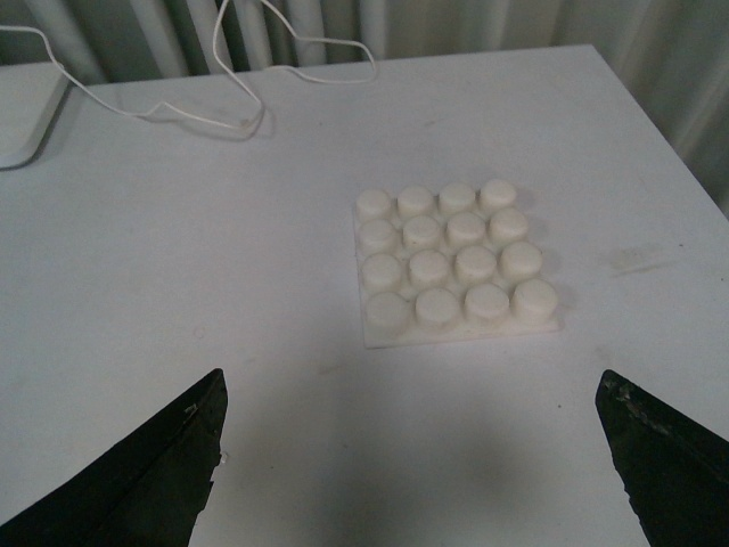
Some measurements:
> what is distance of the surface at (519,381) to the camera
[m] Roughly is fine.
0.28 meters
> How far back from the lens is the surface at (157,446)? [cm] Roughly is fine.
7 centimeters
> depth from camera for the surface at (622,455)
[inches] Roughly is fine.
4 inches
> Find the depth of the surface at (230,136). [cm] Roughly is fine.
43 centimeters
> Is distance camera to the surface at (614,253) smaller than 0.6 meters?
yes
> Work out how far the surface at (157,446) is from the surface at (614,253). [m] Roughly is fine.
0.34 meters
